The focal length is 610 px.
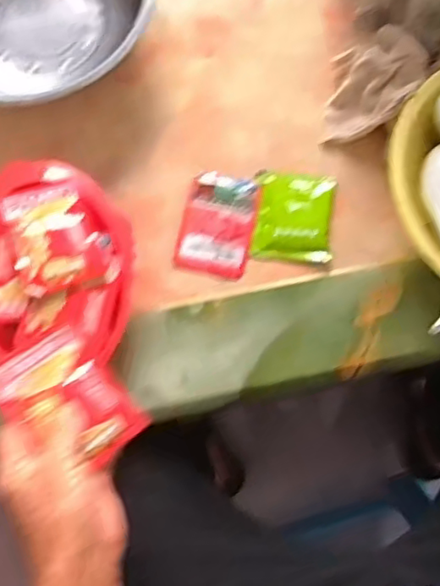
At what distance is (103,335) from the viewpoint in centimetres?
54.4

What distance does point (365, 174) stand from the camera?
59.7 cm

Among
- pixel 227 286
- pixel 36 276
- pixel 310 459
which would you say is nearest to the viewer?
pixel 36 276

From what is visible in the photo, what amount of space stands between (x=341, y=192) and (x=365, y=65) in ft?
0.42

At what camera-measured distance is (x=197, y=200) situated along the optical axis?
0.60m

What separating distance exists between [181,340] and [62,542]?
251mm

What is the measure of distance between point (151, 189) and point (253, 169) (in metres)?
0.11

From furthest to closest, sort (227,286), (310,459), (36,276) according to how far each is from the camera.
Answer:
(310,459) > (227,286) > (36,276)

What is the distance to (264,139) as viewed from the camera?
621 millimetres

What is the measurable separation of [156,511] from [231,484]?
1.416 ft

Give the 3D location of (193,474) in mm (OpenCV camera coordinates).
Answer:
(-23, 162, 570)

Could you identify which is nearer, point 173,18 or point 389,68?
point 389,68

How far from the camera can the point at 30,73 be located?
2.044ft

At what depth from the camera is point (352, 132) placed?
0.59 meters

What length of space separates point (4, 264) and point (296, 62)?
0.35 metres

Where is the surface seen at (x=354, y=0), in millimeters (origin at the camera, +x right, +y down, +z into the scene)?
(142, -312, 620)

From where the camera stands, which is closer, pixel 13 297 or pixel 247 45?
pixel 13 297

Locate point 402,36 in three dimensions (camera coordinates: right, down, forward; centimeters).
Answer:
(17.4, -24.5, 55.8)

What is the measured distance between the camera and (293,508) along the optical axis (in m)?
1.04

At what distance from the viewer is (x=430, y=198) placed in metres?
0.54

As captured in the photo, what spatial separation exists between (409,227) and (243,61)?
0.26 metres

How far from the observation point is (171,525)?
533mm
